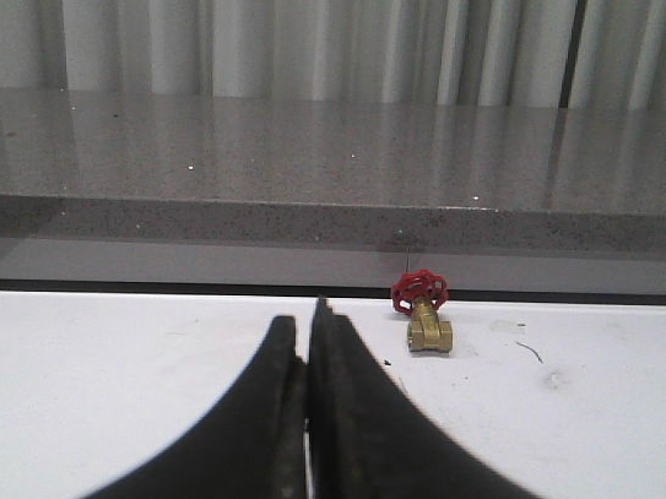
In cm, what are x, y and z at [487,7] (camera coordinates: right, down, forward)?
(28.7, -45.0, 111.4)

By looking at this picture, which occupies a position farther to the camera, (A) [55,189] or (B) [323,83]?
(B) [323,83]

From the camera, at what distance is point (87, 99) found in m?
1.047

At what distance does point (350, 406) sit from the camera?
0.280 ft

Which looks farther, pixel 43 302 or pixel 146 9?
pixel 146 9

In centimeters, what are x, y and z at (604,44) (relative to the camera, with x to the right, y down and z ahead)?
(51.2, -38.8, 114.6)

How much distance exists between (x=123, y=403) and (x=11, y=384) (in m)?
0.089

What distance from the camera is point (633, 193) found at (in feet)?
2.086

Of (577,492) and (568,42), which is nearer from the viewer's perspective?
(577,492)

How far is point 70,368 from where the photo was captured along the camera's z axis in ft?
1.515

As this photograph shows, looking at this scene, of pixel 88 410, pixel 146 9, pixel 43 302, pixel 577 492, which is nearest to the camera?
pixel 577 492

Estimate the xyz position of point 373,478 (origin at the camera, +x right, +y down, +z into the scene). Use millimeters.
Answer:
(4, 25, 67)

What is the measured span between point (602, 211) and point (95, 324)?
1.556ft

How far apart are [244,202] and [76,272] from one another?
0.182 metres

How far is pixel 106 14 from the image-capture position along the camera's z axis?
3.545ft

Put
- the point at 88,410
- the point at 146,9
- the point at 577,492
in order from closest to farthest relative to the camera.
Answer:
the point at 577,492
the point at 88,410
the point at 146,9

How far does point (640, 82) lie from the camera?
1161 millimetres

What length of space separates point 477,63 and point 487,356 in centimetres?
80.4

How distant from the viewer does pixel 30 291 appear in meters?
0.580

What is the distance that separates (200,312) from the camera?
1.818 ft

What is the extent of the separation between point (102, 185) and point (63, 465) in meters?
0.296

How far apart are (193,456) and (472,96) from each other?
119.4cm

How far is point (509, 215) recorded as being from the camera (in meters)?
0.571
